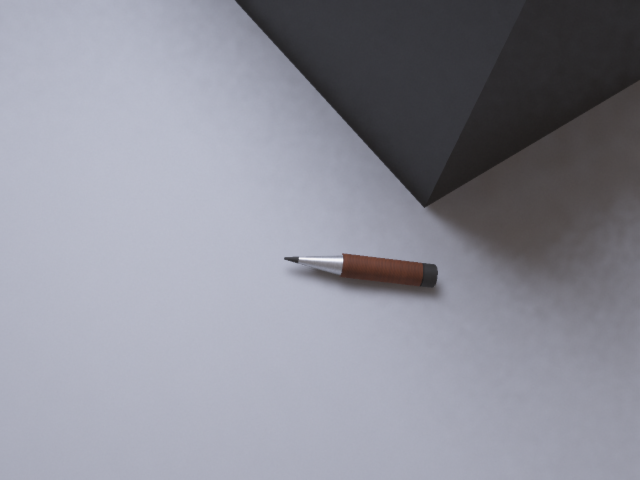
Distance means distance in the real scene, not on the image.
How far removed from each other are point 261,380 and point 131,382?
0.253 feet

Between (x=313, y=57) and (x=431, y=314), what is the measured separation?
22.3 cm

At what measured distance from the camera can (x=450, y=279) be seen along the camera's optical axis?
1.427 feet

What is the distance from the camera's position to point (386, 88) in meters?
0.43

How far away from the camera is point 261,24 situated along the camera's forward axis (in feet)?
1.76

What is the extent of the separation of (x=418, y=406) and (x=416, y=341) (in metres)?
0.04

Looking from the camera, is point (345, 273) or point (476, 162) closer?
point (345, 273)

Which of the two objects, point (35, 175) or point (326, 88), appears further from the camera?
point (326, 88)

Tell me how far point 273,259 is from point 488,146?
0.572 ft

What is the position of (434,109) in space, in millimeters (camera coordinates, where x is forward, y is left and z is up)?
(402, -74, 85)

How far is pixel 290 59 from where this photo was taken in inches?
20.61

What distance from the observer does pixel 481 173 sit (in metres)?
0.49

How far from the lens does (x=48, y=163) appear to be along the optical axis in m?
0.44

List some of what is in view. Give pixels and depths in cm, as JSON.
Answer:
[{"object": "marker", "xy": [373, 268], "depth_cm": 41.3}]

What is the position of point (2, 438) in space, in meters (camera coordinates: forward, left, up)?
(0.344, 0.176, -0.110)

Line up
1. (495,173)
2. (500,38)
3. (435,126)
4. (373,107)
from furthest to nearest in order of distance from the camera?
1. (495,173)
2. (373,107)
3. (435,126)
4. (500,38)

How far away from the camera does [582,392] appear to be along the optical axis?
1.325 feet

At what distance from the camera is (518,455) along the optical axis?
0.38 meters
